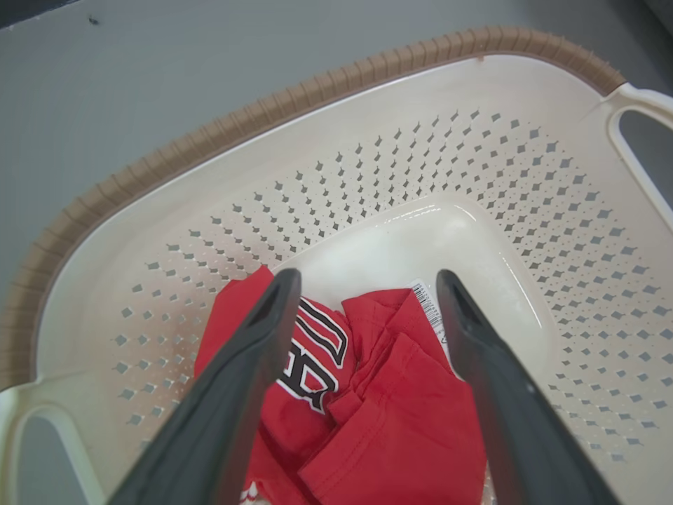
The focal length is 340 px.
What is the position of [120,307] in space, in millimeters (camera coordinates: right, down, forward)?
(-115, 29, 187)

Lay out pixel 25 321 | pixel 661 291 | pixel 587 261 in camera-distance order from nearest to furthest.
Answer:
pixel 25 321 < pixel 661 291 < pixel 587 261

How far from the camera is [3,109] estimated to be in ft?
1.084

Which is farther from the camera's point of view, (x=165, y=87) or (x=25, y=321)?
(x=165, y=87)

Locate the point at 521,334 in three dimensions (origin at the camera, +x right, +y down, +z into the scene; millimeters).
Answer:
(155, 68, 268)

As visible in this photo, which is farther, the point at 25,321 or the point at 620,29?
the point at 620,29

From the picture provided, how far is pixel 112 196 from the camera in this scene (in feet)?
0.542

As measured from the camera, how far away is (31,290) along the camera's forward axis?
5.81 inches

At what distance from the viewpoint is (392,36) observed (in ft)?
1.147

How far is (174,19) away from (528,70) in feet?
1.110

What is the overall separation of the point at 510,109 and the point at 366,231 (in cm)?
13.8

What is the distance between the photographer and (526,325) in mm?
270

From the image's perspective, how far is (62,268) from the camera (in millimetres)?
158

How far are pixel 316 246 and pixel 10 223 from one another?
27.4 cm

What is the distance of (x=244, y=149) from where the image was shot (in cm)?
18.6

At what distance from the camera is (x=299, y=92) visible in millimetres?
176

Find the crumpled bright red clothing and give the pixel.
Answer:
(399, 420)

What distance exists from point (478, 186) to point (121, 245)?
24.9cm
